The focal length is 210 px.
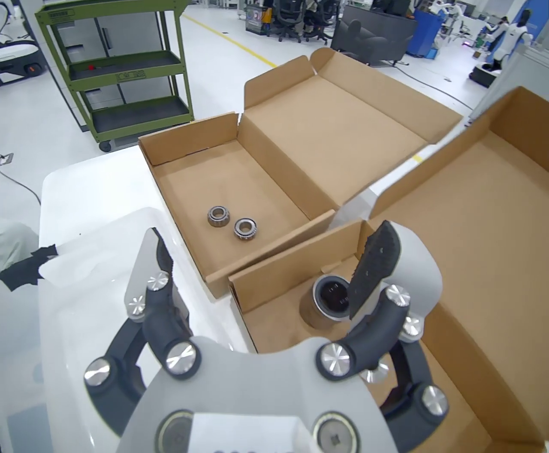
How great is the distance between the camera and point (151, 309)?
7.5 cm

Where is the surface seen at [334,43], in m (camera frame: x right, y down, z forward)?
(0.946, -2.447, 2.749)

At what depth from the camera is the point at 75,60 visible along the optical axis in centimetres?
110.1

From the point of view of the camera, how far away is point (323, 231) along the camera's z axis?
315 mm

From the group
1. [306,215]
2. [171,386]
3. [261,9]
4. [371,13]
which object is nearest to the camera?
[171,386]

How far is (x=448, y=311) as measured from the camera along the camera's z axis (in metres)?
0.21

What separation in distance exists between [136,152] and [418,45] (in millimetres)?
4512

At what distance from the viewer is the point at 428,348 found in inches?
9.70

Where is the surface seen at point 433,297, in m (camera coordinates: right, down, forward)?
(0.065, 0.031, 0.076)

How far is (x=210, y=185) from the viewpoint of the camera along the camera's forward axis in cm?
39.8

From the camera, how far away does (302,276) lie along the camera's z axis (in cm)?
28.8

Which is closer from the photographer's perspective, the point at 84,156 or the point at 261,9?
the point at 84,156

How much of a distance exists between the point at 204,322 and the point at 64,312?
190 mm

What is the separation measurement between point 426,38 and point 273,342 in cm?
467.3

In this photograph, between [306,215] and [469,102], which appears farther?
[469,102]

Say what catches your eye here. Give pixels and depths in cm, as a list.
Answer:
- green cart (115, 73): 104.8 cm

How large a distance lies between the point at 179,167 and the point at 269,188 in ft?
0.63

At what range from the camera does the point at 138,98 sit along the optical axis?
56.13 inches
